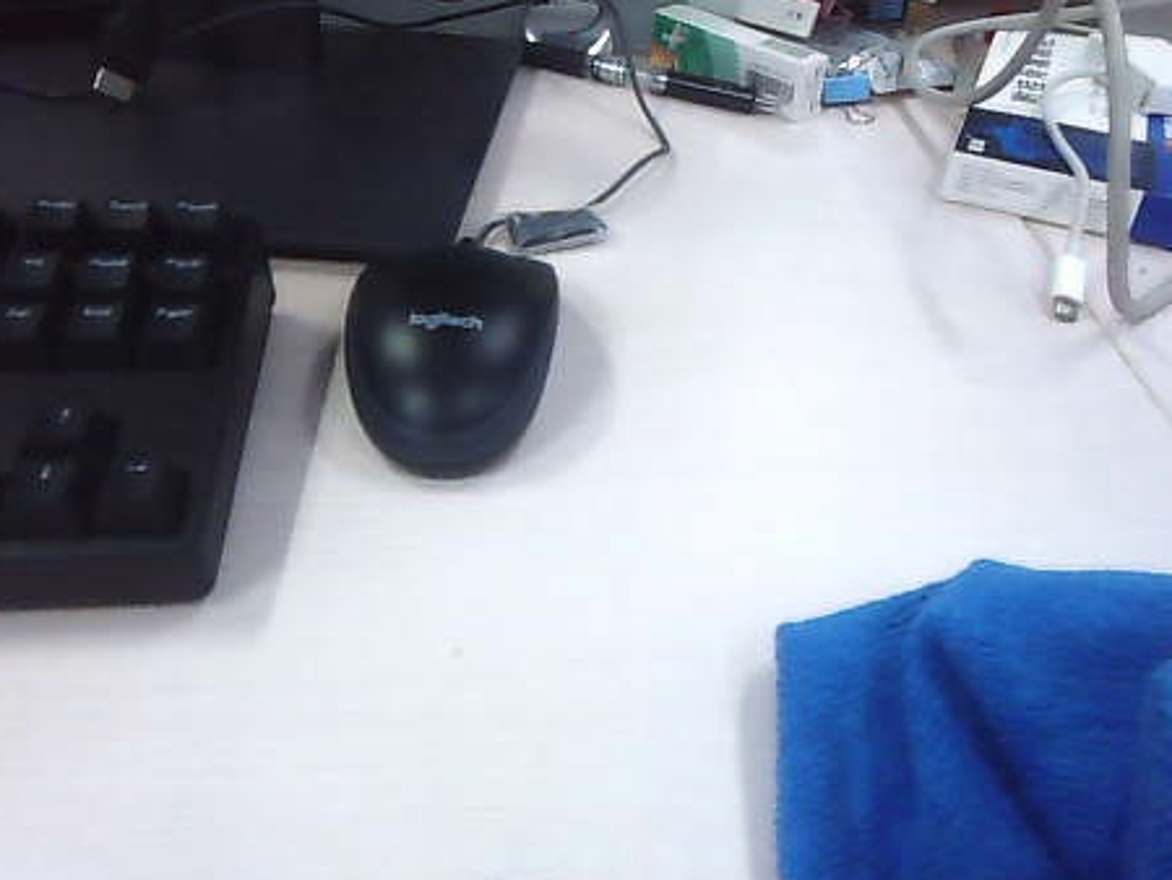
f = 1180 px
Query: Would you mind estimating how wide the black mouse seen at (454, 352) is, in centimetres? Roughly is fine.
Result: approximately 6 centimetres
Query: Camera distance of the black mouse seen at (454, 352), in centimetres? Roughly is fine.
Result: approximately 32 centimetres
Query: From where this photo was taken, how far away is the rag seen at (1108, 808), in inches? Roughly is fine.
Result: approximately 9 inches
